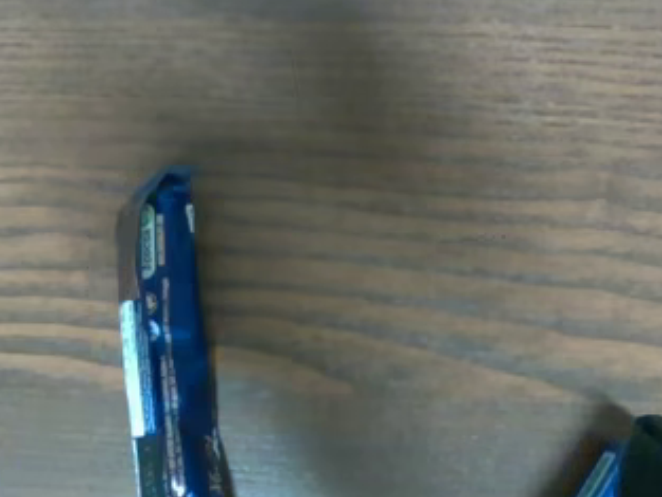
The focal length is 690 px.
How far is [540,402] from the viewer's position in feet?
0.786

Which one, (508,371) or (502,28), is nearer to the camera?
(508,371)

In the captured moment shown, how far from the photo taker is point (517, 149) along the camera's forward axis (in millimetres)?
258

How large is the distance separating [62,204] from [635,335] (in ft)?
0.690

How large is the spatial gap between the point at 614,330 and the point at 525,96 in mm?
91

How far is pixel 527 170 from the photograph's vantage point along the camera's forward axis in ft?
0.841

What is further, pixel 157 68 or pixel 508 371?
pixel 157 68

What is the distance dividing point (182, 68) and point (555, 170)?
0.146 meters

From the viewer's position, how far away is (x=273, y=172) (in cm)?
25.4

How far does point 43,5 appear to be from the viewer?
10.48 inches

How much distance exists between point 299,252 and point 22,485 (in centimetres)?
12.3

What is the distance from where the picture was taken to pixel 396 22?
26.7 centimetres

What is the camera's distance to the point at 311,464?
23.4 cm

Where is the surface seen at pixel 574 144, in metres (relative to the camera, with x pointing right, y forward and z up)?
(0.090, 0.259, 0.039)

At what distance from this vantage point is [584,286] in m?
0.248

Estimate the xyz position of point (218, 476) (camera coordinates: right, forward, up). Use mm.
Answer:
(-36, 222, -73)

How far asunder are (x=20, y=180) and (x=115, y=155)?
3.7cm

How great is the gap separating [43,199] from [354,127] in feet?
0.391

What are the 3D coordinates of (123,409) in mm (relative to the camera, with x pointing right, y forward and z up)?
(-71, 236, -55)

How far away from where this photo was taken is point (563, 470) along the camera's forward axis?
235 millimetres
